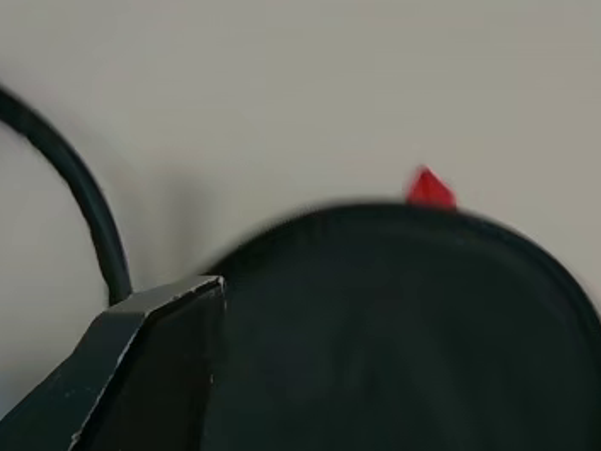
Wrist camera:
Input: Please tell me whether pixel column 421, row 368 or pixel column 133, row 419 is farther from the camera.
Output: pixel column 421, row 368
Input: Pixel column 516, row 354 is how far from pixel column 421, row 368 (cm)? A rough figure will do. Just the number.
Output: 3
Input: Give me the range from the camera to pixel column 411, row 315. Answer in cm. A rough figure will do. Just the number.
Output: 25
